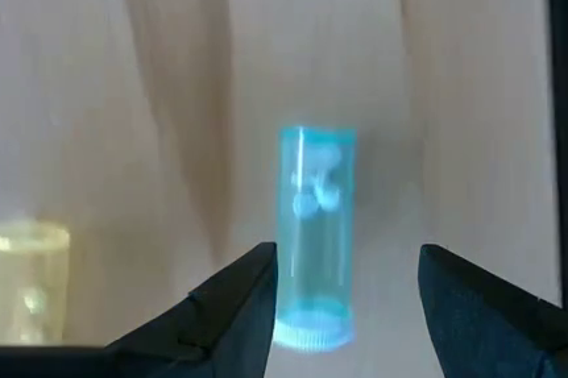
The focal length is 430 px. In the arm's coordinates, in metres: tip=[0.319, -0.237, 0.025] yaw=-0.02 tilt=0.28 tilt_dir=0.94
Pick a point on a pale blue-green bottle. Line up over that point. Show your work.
Pale blue-green bottle: pixel (315, 236)
Going straight down, the gripper lands at: (339, 243)
Offset right in the picture ≈ -0.007 m
Offset up in the picture ≈ 0.003 m
Picture right, in the arm's axes = (cos(yaw), sin(yaw)) = (cos(-0.02), sin(-0.02)) = (1.000, -0.020)
Picture up, in the arm's axes = (-sin(yaw), cos(yaw)) = (0.020, 1.000)
Move = offset right × picture right + offset up × picture up = -0.007 × (1.000, -0.020) + 0.003 × (0.020, 1.000) = (-0.007, 0.003) m
Target = tip + move = (0.319, -0.237) + (-0.007, 0.003) = (0.312, -0.234) m
Length of the move = √((-0.007)² + 0.003²) = 0.008 m
Lined up before the move (within 0.02 m)? 0.008 < 0.02, so yes
